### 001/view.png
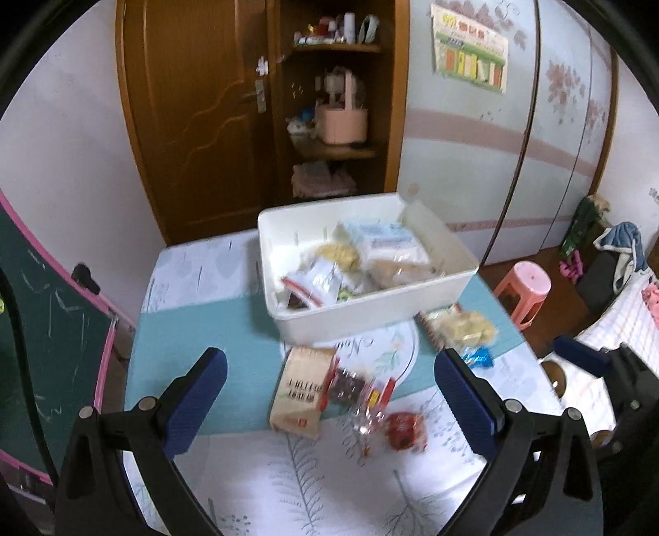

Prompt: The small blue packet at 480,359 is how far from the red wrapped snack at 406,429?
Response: 15.6 cm

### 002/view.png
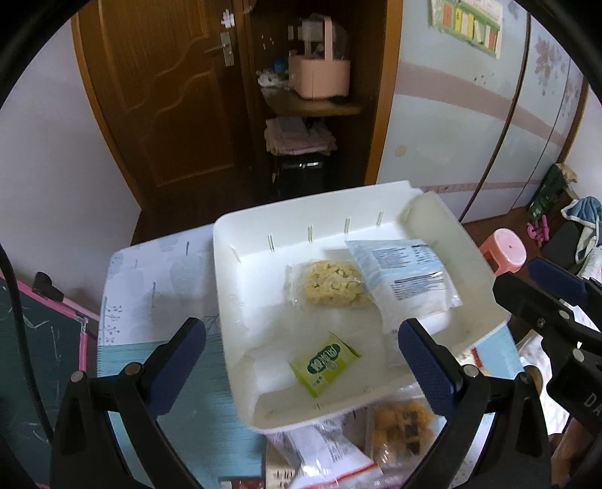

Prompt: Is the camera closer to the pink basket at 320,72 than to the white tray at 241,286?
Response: no

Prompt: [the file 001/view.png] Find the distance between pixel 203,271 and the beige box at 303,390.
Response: 32.0 cm

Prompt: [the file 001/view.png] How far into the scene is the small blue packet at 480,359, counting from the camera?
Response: 30.3 cm

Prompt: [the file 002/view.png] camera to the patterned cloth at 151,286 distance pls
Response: 31.9 cm

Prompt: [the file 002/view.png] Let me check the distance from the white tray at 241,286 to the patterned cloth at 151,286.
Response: 16.1 cm

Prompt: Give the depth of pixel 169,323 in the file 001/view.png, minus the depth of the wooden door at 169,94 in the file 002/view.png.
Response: -45.1 cm

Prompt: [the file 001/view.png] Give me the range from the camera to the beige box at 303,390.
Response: 29.1 cm

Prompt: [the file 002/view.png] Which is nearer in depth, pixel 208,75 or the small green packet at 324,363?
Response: the small green packet at 324,363

